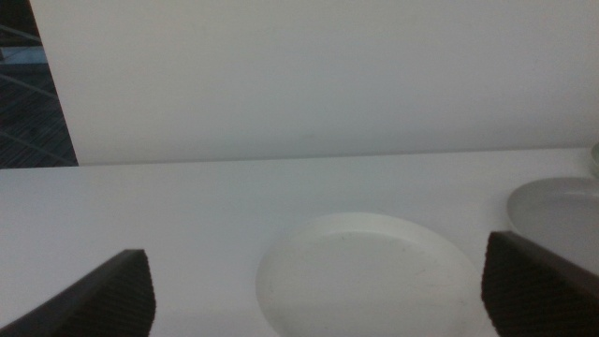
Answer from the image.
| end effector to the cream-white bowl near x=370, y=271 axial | 8 inches |
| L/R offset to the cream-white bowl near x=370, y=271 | 2 inches to the right |
